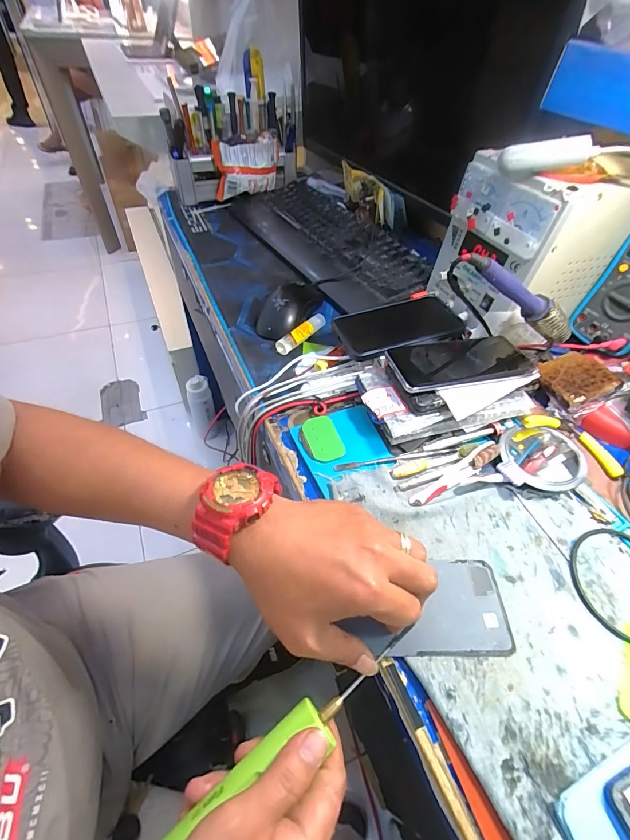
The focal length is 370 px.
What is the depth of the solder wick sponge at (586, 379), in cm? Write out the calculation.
Edges: (538, 367), (623, 382)
Actual size: about 10.2 cm
Size in pixels = sqrt((623 - 538)^2 + (382 - 367)^2) = 86 px
Distance from the camera = focal length * actual size / size in pixels = 370 * 10.2 / 86 = 43.9 cm
